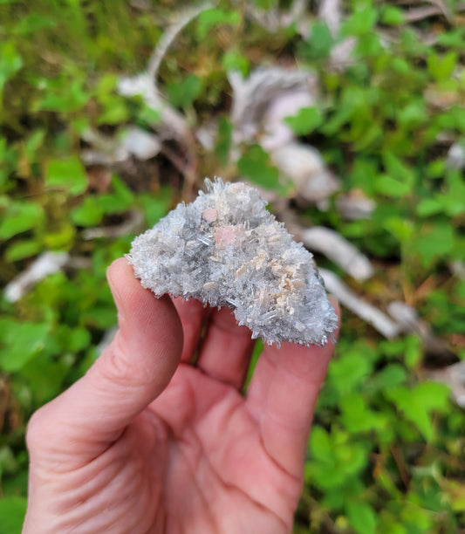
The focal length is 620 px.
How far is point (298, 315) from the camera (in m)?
0.32
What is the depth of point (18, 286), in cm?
52.4
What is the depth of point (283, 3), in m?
0.67
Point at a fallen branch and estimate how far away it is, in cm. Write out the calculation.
Position in the image: (359, 305)
Edges: (318, 270), (396, 335)
Size in pixels = sqrt((396 - 318)^2 + (335 - 270)^2) = 102 px
True size ≈ 8.6 cm
Distance = focal length * true size / size in pixels = 620 * 8.6 / 102 = 52.3 cm
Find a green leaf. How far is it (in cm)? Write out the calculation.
Position in the image: (420, 404)
Edges: (385, 393), (445, 410)
Size in pixels = sqrt((445 - 385)^2 + (410 - 393)^2) = 62 px
True size ≈ 4.7 cm
Distance = focal length * true size / size in pixels = 620 * 4.7 / 62 = 47.0 cm
